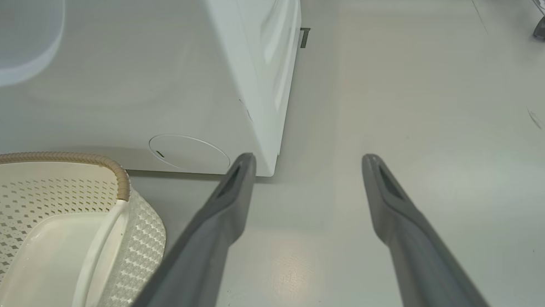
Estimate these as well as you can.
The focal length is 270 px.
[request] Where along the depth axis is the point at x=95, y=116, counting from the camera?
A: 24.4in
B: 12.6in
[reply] B: 12.6in
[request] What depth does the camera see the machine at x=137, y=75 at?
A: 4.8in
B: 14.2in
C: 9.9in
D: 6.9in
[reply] C: 9.9in
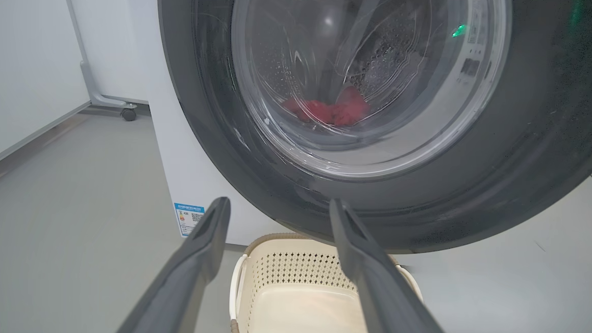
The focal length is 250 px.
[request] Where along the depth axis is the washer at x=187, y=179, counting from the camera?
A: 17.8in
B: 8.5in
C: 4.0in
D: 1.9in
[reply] A: 17.8in
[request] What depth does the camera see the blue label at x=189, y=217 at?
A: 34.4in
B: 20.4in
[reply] B: 20.4in
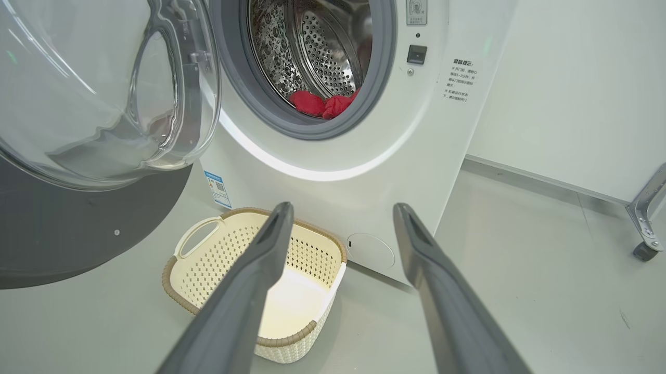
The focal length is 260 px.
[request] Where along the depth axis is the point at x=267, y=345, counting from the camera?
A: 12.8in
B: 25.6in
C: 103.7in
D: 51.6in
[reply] A: 12.8in
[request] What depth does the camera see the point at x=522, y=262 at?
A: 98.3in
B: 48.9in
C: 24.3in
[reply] C: 24.3in
